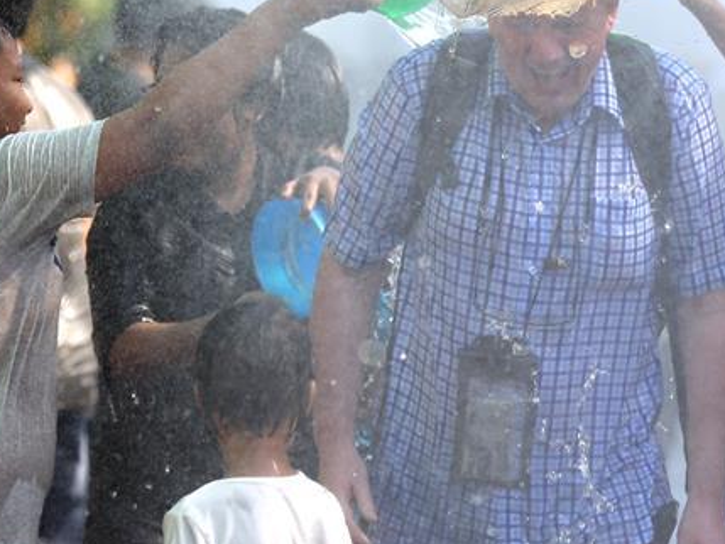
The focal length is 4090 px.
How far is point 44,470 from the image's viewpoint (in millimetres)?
7076

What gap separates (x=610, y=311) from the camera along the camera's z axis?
25.8 ft

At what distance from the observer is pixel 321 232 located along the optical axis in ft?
26.5

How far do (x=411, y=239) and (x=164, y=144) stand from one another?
1.46 m

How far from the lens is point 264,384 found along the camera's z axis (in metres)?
7.53

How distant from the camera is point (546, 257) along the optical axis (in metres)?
7.81

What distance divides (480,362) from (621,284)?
0.31 metres

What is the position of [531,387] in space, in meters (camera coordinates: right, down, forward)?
(0.32, 0.22, 7.86)

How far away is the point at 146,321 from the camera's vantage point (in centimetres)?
815

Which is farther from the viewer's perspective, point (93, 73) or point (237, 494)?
point (93, 73)

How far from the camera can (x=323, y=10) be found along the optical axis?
698 centimetres

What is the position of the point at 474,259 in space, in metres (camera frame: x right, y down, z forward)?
(0.22, -0.02, 7.89)

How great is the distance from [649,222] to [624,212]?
0.07 m

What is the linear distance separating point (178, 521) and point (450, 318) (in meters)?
1.06

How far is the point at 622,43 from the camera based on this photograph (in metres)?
7.93

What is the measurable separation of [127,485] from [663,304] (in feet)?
3.67

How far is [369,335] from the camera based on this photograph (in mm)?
8036

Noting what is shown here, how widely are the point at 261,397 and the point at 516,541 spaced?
0.71m

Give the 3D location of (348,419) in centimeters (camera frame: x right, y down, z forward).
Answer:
(-3, 29, 794)
